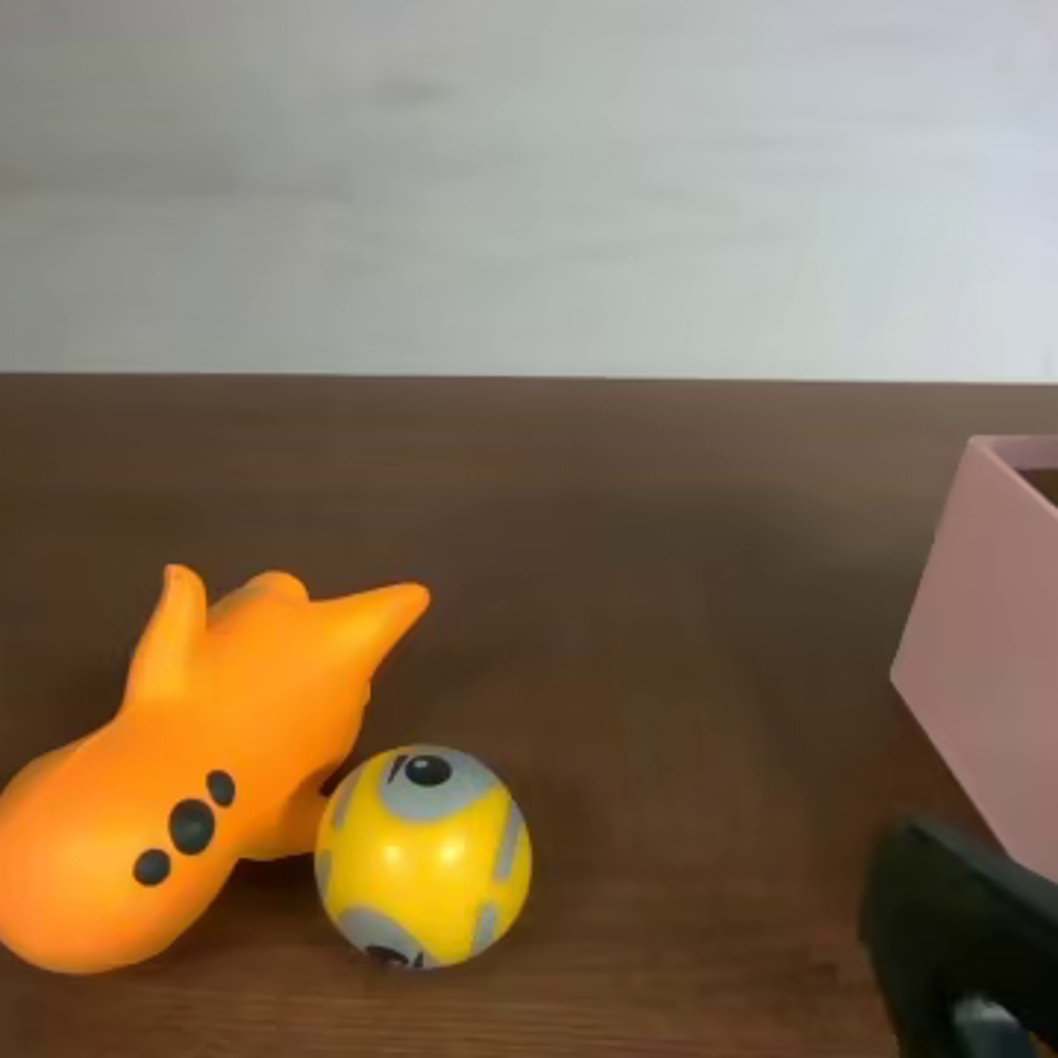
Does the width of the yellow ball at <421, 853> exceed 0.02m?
yes
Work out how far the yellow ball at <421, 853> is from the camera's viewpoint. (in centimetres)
Maybe 23.4cm.
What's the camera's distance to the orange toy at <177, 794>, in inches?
It's about 9.8in away.
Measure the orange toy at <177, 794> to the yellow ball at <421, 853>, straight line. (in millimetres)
The distance is about 66mm.
